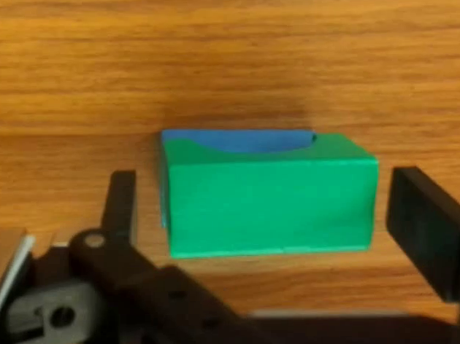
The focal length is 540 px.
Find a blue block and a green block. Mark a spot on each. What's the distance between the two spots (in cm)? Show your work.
Blue block: at (250, 141), depth ≈ 18.4 cm
Green block: at (271, 210), depth ≈ 15.6 cm
Offset across the image ≈ 2.0 cm
Depth offset = 18.4 − 15.6 = 2.8 cm
Total distance = √(offset across the image² + depth offset²) = √(2.0² + 2.8²) = 3.4 cm
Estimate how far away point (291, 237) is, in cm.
15.9
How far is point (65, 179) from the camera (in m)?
0.200
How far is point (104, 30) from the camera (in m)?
0.186
